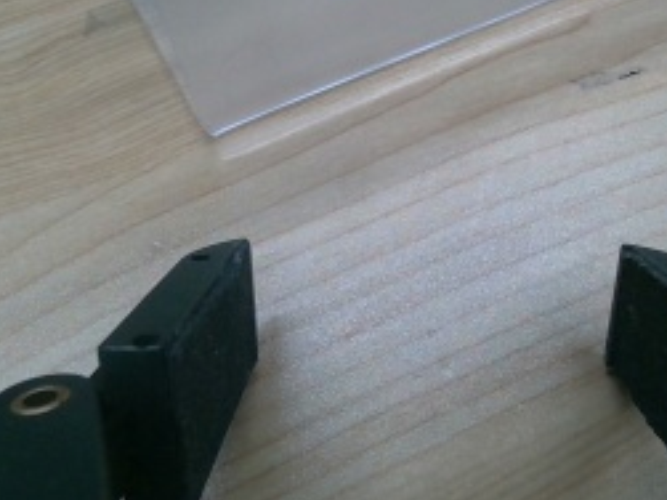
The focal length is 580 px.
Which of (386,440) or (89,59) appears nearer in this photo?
(386,440)

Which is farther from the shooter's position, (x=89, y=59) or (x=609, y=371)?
(x=89, y=59)

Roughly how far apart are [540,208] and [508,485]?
0.074 metres

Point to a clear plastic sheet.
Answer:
(373,11)

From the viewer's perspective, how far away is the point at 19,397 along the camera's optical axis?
72 mm

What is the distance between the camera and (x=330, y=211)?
6.45 inches

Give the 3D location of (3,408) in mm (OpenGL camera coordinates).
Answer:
(-38, -19, -70)

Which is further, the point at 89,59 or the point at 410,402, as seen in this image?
the point at 89,59

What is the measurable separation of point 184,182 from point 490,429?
10.9cm

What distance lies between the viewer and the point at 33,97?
195 mm

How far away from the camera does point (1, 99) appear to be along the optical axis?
0.194m

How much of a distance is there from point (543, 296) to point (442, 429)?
4.4cm

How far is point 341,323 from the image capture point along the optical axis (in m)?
0.148

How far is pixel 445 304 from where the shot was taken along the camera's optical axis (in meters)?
0.147

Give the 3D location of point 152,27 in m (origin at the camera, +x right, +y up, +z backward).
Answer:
(-0.065, 0.080, -0.213)

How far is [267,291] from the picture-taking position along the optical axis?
153mm

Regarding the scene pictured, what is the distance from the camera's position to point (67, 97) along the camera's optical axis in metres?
0.194
